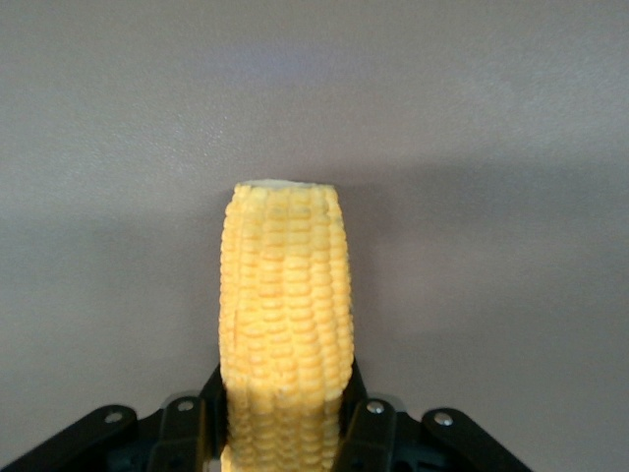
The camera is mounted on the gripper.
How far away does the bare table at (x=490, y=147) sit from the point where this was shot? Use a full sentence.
By my estimate, the bare table at (x=490, y=147) is 146 mm from the camera.

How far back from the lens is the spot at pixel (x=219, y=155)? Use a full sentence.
In camera coordinates, the spot at pixel (x=219, y=155) has a depth of 149 mm.

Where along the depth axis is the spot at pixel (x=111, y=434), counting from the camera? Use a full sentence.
The spot at pixel (x=111, y=434) appears at a camera distance of 101 mm.

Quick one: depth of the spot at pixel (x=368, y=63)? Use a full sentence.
The spot at pixel (x=368, y=63) lies at roughly 142 mm from the camera.

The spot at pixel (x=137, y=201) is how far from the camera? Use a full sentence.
The distance from the camera to the spot at pixel (x=137, y=201) comes out to 153 mm.

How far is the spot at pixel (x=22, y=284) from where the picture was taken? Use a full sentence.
By my estimate, the spot at pixel (x=22, y=284) is 161 mm from the camera.

